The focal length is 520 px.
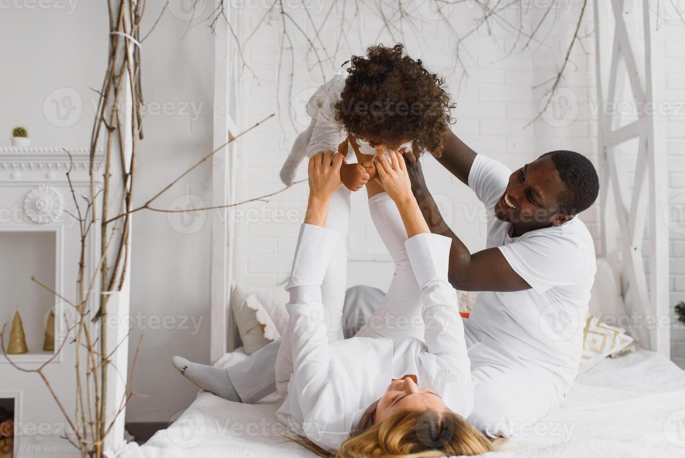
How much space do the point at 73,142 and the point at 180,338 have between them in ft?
3.12

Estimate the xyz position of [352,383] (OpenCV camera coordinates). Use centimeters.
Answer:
(2, 36, 121)

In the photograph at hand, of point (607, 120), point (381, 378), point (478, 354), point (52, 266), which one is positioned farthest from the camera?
point (607, 120)

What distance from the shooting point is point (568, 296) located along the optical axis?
1.48 m

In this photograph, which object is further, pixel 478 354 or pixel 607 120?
pixel 607 120

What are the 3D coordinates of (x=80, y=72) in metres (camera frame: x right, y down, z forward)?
(-1.13, -0.67, 2.22)

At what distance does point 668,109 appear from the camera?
2516 mm

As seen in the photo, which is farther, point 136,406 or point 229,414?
point 136,406

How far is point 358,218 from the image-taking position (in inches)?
105

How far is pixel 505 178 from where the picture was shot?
1.80 m

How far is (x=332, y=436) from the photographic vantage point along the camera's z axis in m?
1.13

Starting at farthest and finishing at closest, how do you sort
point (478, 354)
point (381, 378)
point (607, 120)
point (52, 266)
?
point (607, 120)
point (52, 266)
point (478, 354)
point (381, 378)

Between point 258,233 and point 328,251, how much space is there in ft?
4.60

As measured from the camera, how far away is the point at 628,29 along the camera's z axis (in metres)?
2.42

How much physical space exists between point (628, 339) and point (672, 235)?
0.81 meters

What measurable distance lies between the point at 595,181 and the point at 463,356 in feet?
2.01

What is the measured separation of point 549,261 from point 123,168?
3.69 feet

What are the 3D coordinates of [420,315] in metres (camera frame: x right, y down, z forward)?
(0.22, 0.24, 1.43)

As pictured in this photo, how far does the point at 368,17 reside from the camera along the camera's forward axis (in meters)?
2.70

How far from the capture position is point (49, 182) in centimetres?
183

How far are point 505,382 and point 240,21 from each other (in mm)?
2057

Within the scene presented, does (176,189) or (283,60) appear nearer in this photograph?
(176,189)

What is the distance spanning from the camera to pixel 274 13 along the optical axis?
264 cm
